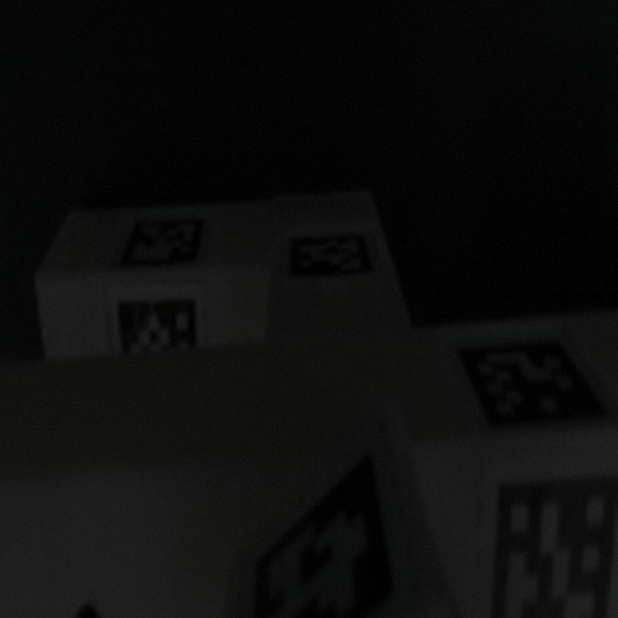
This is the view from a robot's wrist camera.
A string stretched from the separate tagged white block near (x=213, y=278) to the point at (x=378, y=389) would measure 67 mm.
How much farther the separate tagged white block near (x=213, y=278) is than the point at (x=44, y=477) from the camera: 66 mm.
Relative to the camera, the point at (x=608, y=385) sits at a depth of 99 mm.
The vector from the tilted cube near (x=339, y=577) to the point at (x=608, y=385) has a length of 53 mm.
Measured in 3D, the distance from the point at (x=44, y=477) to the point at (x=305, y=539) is 40 mm.
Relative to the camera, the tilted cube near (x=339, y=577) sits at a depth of 74 mm.
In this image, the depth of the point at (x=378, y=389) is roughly 101 mm.
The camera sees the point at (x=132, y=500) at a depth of 92 mm.
